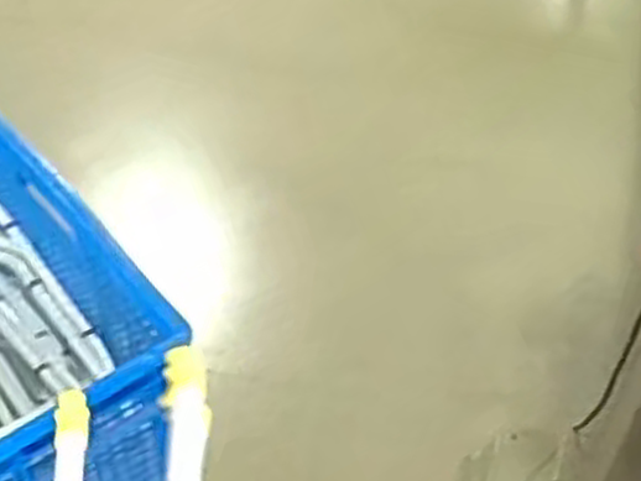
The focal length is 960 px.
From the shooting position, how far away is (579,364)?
1.900m

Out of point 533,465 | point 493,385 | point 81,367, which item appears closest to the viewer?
point 81,367

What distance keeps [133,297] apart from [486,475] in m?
0.790

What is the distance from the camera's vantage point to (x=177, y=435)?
58.0 cm

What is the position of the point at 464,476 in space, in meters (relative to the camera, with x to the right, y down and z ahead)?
(0.259, 0.424, 1.713)

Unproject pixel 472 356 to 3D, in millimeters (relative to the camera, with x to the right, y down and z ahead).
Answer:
(328, 252, 2070)

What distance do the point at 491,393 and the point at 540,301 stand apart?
0.818 feet

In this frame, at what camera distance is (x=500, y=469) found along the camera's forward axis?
166.1cm

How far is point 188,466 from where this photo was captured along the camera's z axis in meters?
0.566

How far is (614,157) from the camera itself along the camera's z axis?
2475 millimetres

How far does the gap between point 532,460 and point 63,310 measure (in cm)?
83.1

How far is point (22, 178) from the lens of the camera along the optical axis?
1302 mm

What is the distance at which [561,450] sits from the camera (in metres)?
1.638

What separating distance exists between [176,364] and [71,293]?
0.789m

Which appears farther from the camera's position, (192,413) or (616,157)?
(616,157)

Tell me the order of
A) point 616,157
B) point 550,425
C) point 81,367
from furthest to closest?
point 616,157 > point 550,425 > point 81,367

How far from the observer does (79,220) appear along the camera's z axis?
1205mm

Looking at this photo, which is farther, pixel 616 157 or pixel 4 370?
pixel 616 157

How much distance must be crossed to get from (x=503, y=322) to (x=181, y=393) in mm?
1571

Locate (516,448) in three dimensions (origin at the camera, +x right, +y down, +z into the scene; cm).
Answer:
(34.9, 36.9, 169.5)

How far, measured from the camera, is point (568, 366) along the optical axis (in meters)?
1.909

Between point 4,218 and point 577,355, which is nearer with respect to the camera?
point 4,218

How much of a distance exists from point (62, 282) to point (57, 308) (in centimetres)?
3.7
